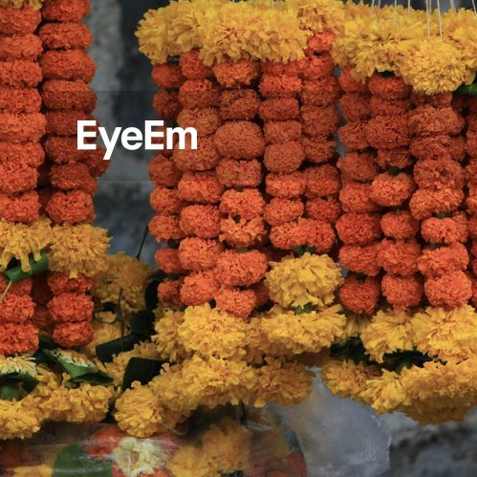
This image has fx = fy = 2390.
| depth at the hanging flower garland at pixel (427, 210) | 2.49 m. |
